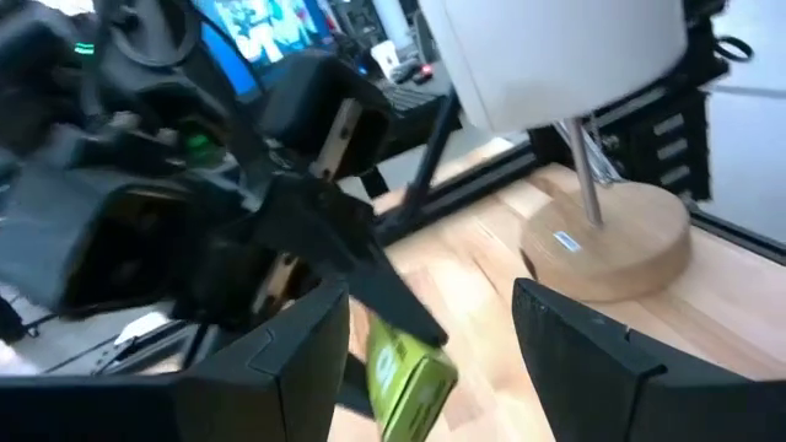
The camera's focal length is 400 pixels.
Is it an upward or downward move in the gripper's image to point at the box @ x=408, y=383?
down
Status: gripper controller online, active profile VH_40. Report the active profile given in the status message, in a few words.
Profile VH_40
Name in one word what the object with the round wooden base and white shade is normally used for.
Lighting
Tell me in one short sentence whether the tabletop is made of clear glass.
No, the tabletop looks like wood.
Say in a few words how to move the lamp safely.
Grip its base, keep upright
